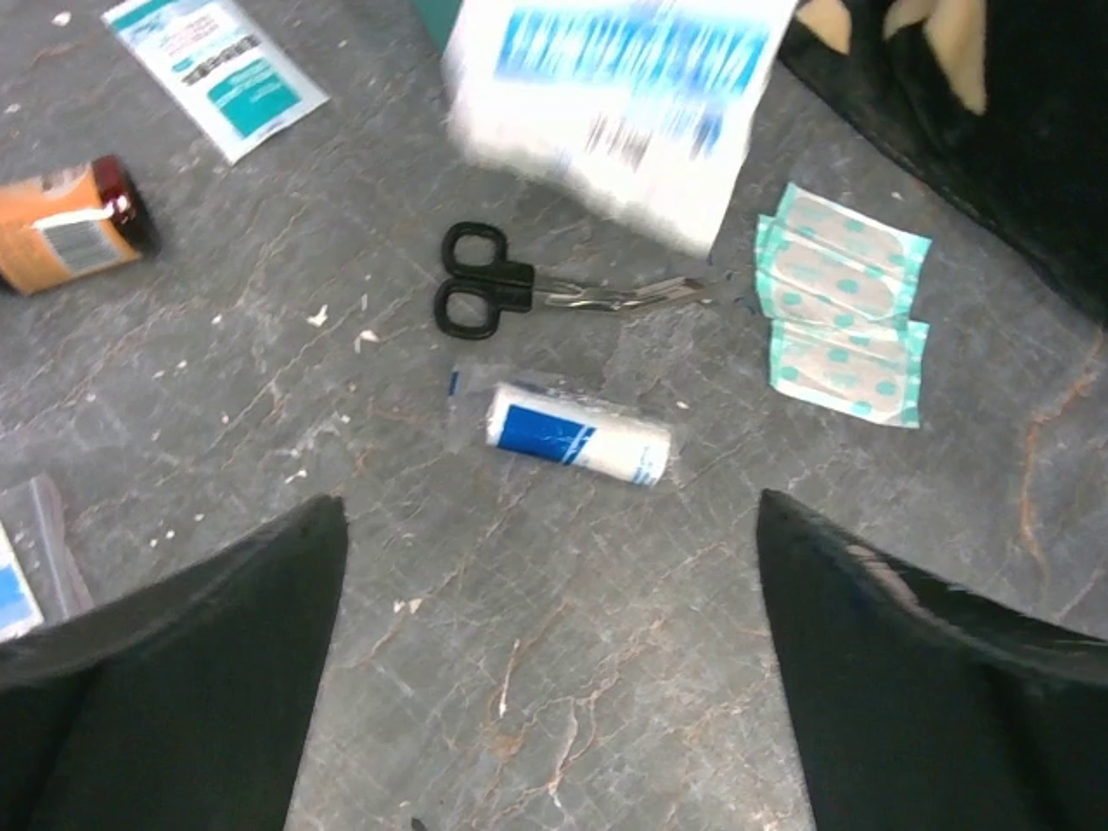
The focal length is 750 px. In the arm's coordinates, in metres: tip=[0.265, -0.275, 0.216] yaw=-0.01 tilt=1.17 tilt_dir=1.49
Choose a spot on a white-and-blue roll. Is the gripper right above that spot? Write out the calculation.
White-and-blue roll: pixel (544, 425)
Going straight down, the gripper lands at: (481, 581)
Gap right in the picture ≈ 0.024 m
Gap up in the picture ≈ 0.066 m
Picture right, in the arm's axes = (cos(yaw), sin(yaw)) = (cos(-0.01), sin(-0.01)) = (1.000, -0.010)
Picture up, in the arm's axes = (-sin(yaw), cos(yaw)) = (0.010, 1.000)
Move = gap right × picture right + gap up × picture up = 0.024 × (1.000, -0.010) + 0.066 × (0.010, 1.000) = (0.025, 0.066) m
Target = tip + move = (0.265, -0.275) + (0.025, 0.066) = (0.290, -0.209) m
Length of the move = √(0.025² + 0.066²) = 0.071 m
Lined up (within 0.02 m)? 0.071 ≥ 0.02, so no
